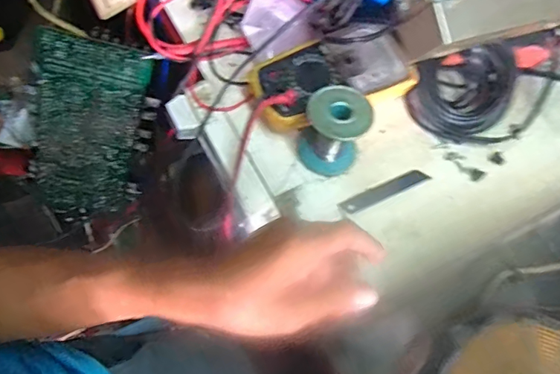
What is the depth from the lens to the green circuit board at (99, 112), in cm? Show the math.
Edges: (94, 40), (75, 221)
True size across the line of sight ≈ 30.2 cm
Size in pixels = sqrt((94 - 75)^2 + (221 - 40)^2) = 182 px
Focal length ≈ 460 px
Distance from the camera = focal length * true size / size in pixels = 460 * 30.2 / 182 = 76.3 cm
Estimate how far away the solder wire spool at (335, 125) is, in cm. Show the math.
Edges: (351, 87), (311, 171)
True size across the line of sight ≈ 9.2 cm
Size in pixels = sqrt((351 - 311)^2 + (171 - 87)^2) = 93 px
Distance from the camera = focal length * true size / size in pixels = 460 * 9.2 / 93 = 45.5 cm
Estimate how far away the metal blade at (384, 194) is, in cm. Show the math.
Edges: (342, 210), (423, 172)
True size across the line of sight ≈ 9.2 cm
Size in pixels = sqrt((423 - 342)^2 + (210 - 172)^2) = 89 px
Distance from the camera = focal length * true size / size in pixels = 460 * 9.2 / 89 = 47.6 cm
